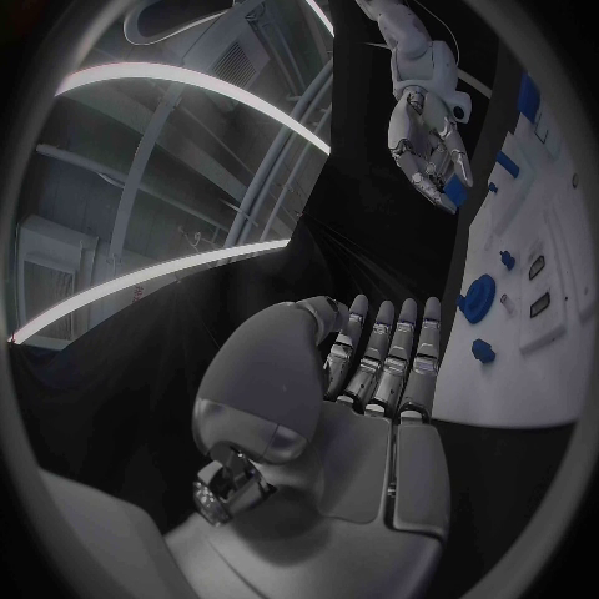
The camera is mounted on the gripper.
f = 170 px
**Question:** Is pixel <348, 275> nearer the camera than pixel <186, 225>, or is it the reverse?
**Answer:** pixel <348, 275>

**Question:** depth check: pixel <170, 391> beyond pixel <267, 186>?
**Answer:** no

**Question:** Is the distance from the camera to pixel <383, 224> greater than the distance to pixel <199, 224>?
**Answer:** no

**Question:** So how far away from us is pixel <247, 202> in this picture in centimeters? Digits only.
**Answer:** 234

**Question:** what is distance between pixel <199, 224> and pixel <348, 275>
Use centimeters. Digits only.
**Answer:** 219

